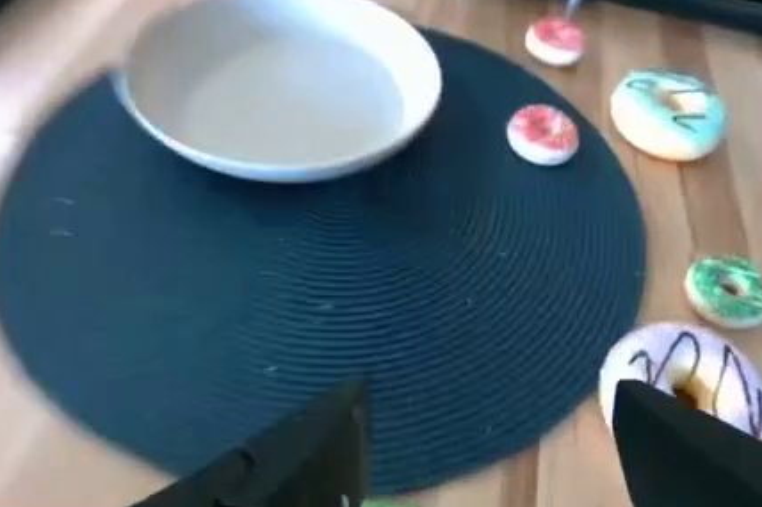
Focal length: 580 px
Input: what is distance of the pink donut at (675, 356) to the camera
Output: about 28.5 centimetres
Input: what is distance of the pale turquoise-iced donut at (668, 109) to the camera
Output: about 41.4 centimetres
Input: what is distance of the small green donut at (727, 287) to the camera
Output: about 33.7 centimetres
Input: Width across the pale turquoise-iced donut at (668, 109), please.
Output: about 8.2 centimetres
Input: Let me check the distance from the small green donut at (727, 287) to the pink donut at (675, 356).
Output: about 8.2 centimetres
